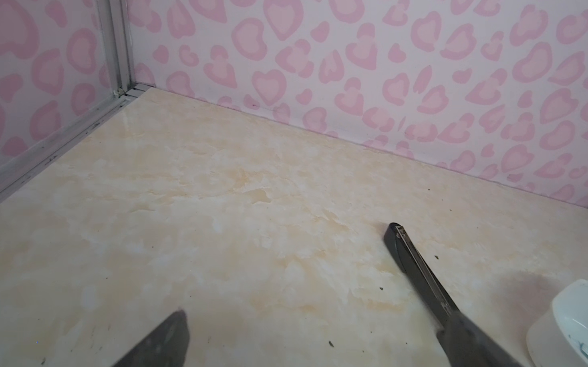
### Find the depth of pixel (124, 25). Reply in plain English.
Maybe 53 cm.

### Straight-line distance, pixel (124, 25) to pixel (306, 294)? Reply in plain English.
roughly 56 cm

### Any idea how far pixel (150, 360) is from pixel (496, 117)? Reply in plain English.
71 cm

### Please tell me whether pixel (306, 294) or pixel (202, 108) is farther from the camera. Reply in plain English.
It would be pixel (202, 108).

### What's the straight distance from pixel (488, 231) over to pixel (201, 118)? Reply in plain English.
Roughly 58 cm.

### From this vantage point, how far off is pixel (201, 118)? Reply in plain English.
About 53 cm.

